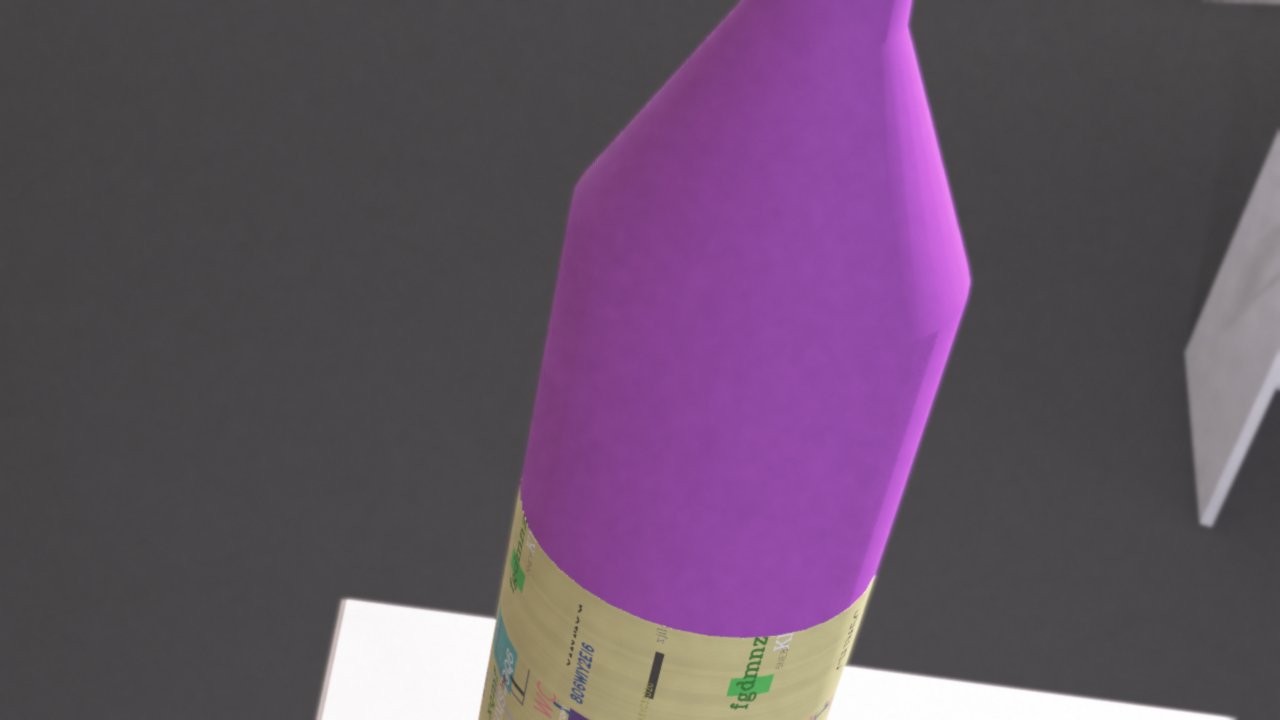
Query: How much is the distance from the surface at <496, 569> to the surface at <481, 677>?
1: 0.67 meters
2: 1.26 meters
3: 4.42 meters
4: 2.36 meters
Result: 2
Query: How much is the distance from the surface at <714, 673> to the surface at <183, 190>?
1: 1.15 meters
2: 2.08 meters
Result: 2
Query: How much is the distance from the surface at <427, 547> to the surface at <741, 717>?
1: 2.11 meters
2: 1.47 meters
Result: 2
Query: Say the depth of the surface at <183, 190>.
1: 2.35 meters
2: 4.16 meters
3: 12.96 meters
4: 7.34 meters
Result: 1
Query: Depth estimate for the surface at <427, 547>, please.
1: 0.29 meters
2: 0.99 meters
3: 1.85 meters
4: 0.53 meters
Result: 3
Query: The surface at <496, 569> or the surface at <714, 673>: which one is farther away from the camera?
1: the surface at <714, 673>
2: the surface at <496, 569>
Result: 2
